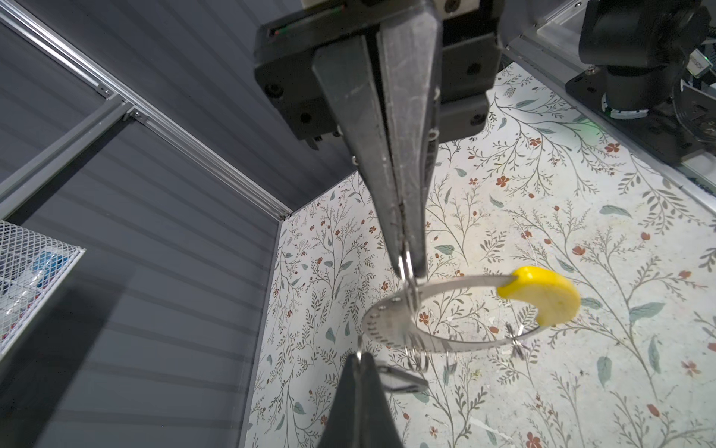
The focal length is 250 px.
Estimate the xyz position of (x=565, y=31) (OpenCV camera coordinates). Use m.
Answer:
(0.393, -0.342, 0.475)

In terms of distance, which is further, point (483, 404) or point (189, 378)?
point (189, 378)

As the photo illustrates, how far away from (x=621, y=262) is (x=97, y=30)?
3.012ft

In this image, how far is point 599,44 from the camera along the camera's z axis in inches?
10.87

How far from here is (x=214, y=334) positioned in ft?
1.773

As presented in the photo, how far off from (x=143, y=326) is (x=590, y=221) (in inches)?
27.66

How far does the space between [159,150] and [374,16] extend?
718 millimetres

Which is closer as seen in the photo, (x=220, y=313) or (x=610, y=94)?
(x=610, y=94)

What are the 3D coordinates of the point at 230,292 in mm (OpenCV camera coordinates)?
(-311, 156, 610)

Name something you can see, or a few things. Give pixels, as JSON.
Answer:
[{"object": "black-rimmed oblong tag", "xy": [403, 378]}, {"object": "small steel split ring", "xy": [360, 354]}, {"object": "large grey hoop keyring", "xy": [391, 336]}]

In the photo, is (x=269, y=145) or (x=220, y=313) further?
(x=269, y=145)

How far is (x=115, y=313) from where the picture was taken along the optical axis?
1.392ft

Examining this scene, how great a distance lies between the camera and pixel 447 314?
1.161 feet

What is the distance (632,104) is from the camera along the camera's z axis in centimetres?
31.5

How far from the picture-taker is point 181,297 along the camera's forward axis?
0.517 meters

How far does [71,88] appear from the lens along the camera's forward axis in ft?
1.653

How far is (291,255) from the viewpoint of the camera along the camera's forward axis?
67.4 cm

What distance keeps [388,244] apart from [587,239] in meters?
0.340
